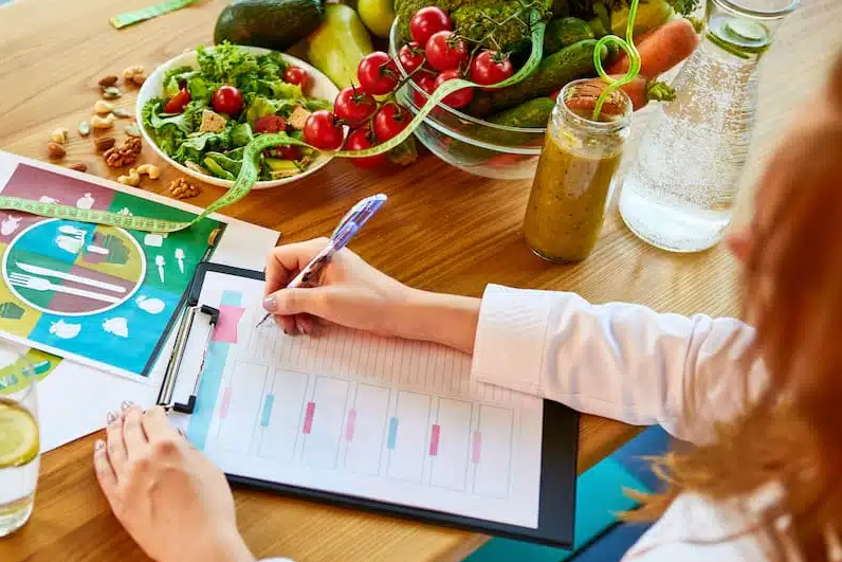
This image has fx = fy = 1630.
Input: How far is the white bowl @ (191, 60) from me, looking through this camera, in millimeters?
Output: 1475 mm
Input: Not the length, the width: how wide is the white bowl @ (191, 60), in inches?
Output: 6.9 in
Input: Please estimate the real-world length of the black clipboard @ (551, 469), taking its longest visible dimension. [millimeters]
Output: 314 mm
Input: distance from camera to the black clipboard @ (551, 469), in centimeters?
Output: 118.0 cm
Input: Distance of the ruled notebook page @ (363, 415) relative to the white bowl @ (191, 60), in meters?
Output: 0.430 m
